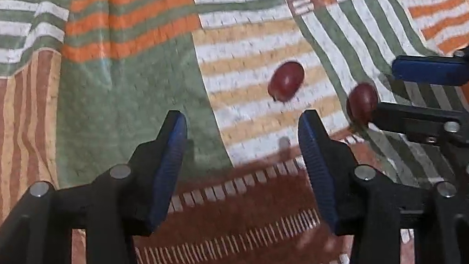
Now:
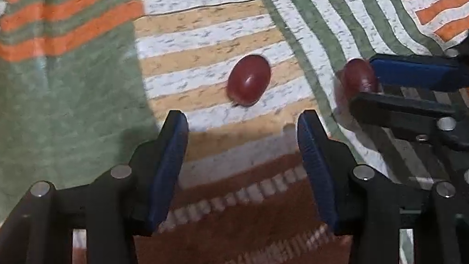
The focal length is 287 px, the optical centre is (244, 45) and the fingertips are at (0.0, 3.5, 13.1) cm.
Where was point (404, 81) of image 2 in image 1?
[420, 77]
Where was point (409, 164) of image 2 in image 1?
[422, 163]
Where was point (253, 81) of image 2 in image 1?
[290, 82]
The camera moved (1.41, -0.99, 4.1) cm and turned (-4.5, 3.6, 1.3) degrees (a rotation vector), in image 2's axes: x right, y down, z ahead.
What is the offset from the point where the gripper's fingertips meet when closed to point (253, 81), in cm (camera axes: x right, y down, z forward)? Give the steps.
Match in image 1: (290, 82)
Lens distortion: small
With the camera's turn undone = (290, 82) rotated by (4.5, -3.6, -1.3) degrees = (272, 58)
Disparity in y = 58 - 81 = -23 px
Pixels from centre = 58 - 45 = 13 px
Depth = (focal length · move down - pixels from centre · move ahead) / disparity = (287 · (-0.99) - 13 · 4.1) / (-23) = (-284.13 - 53.3) / (-23) = -337.43 / (-23) = 14.7 cm
Right of the camera = (x - centre x) · depth / focal length = (253 - 244) · 14.7 / 287 = 0.5 cm
Down from the camera = (y - centre y) · depth / focal length = (81 - 45) · 14.7 / 287 = 1.8 cm
Offset = (right, down, depth) - fingertips = (0.5, 1.8, 14.7) - (0.0, 3.5, 13.1) = (0.5, -1.7, 1.6) cm
If I closed now, would that point be between the fingertips? no
